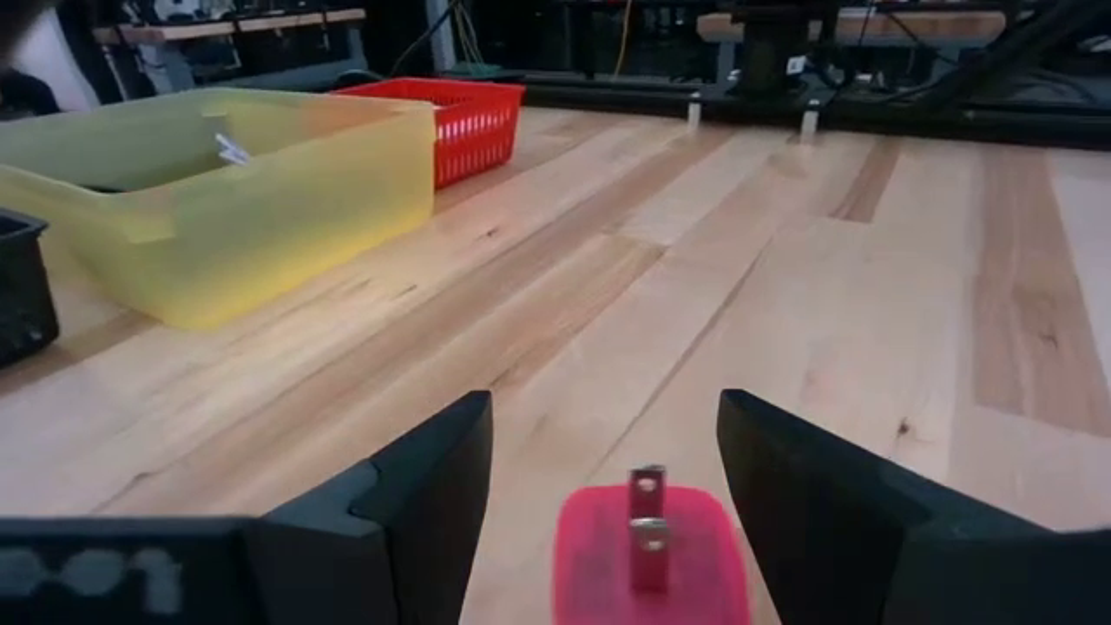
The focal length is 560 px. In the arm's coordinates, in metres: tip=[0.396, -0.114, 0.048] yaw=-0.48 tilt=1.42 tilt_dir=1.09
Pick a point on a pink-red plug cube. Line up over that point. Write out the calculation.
Pink-red plug cube: at (651, 554)
Where the gripper would land: (606, 480)
Gap right in the picture ≈ 0.006 m
Gap up in the picture ≈ -0.024 m
Picture right, in the arm's axes = (cos(yaw), sin(yaw)) = (cos(-0.48), sin(-0.48)) = (0.887, -0.462)
Picture up, in the arm's axes = (-sin(yaw), cos(yaw)) = (0.462, 0.887)
Move = gap right × picture right + gap up × picture up = 0.006 × (0.887, -0.462) + (-0.024) × (0.462, 0.887) = (-0.006, -0.024) m
Goal = tip + move = (0.396, -0.114) + (-0.006, -0.024) = (0.390, -0.138) m
Length of the move = √((-0.006)² + (-0.024)²) = 0.025 m
Lined up before the move (within 0.02 m)? 0.025 ≥ 0.02, so no
